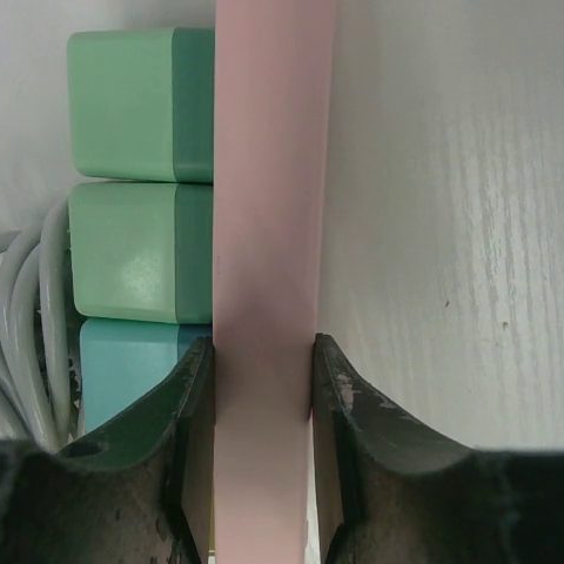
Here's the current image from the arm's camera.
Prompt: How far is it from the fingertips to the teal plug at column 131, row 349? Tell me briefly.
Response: The teal plug at column 131, row 349 is 1.6 inches away.

